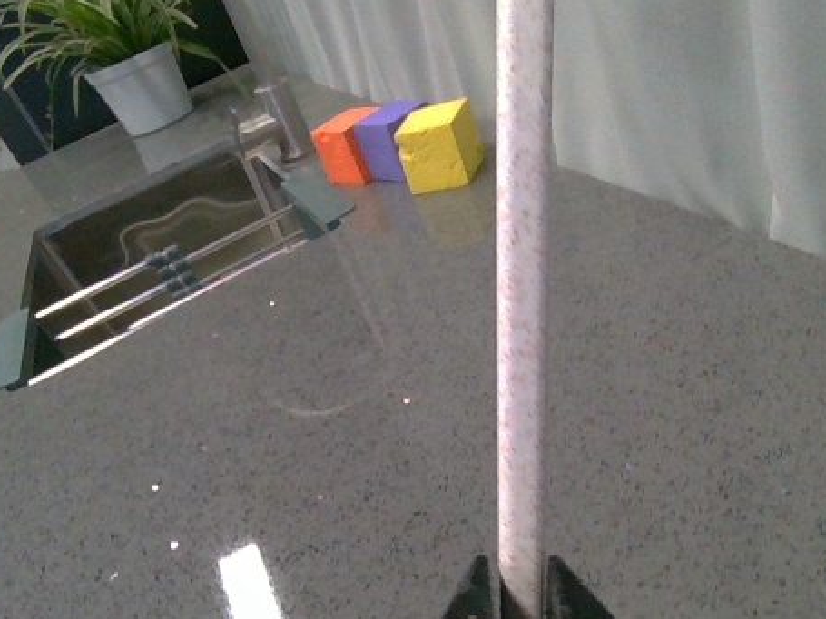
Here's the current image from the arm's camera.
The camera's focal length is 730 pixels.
Query: After swapping the potted plant with the yellow block at (438,142), is the yellow block at (438,142) on the left or right side of the potted plant, as seen by the camera?
Result: left
Query: Is the potted plant closer to the left or right edge of the photo?
Result: left
